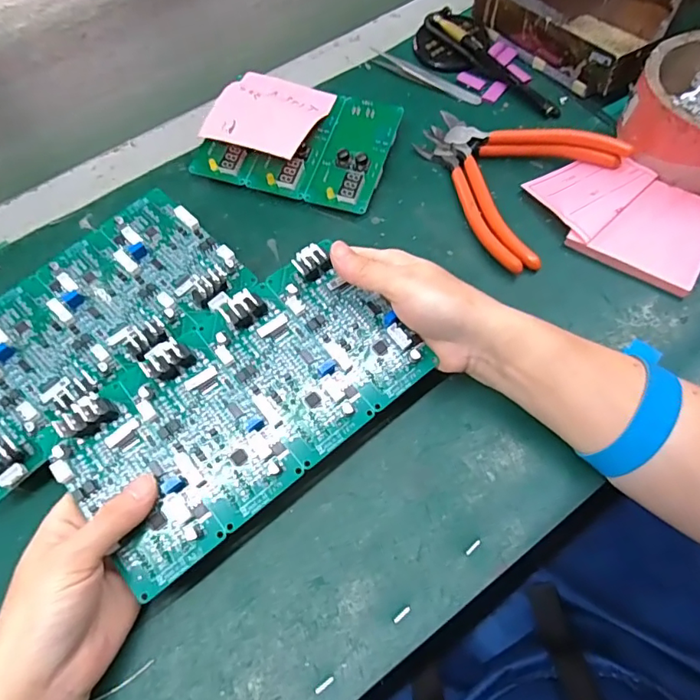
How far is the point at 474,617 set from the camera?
0.49 m

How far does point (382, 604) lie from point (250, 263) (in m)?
0.24

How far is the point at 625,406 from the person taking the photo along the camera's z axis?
0.833ft

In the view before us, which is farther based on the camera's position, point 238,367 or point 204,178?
point 204,178

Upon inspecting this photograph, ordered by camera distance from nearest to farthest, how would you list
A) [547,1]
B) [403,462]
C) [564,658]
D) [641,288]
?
[403,462], [641,288], [564,658], [547,1]

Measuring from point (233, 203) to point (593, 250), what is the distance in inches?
10.64

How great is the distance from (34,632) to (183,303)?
18.9cm

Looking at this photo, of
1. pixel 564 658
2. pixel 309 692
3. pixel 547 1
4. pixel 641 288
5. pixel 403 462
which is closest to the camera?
pixel 309 692

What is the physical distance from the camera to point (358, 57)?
46.7cm

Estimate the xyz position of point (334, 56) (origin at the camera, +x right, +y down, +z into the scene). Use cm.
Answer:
(-1.5, -27.7, 47.1)

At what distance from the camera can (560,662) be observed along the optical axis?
0.38 m

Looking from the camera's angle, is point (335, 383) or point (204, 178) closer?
point (335, 383)

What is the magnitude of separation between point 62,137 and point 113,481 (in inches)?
13.86

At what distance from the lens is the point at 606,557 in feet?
1.62

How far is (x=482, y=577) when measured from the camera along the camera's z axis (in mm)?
263

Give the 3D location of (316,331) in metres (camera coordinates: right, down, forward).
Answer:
(-0.020, -0.011, 0.295)

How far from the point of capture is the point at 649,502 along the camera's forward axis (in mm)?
267

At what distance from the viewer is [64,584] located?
21.8 cm

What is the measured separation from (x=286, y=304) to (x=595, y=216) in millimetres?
230

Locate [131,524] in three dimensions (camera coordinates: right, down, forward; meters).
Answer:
(-0.105, 0.084, 0.241)

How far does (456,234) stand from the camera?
37.0cm

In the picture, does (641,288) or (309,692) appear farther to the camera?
(641,288)

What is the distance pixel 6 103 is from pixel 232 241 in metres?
0.29
